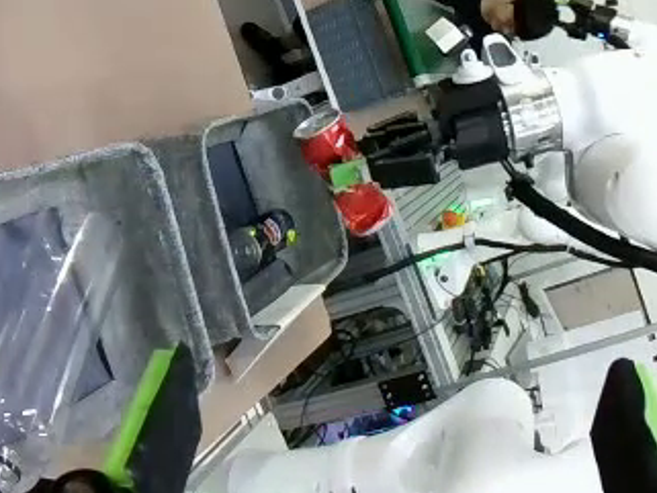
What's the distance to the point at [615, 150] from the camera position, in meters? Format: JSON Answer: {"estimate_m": 0.657}
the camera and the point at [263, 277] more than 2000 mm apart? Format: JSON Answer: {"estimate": false}
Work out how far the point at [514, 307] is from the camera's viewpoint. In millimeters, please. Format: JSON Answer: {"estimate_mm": 2729}
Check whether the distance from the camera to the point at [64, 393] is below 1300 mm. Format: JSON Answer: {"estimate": true}
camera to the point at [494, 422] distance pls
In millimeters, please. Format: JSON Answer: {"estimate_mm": 825}
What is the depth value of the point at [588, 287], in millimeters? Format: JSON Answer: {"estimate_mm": 2742}
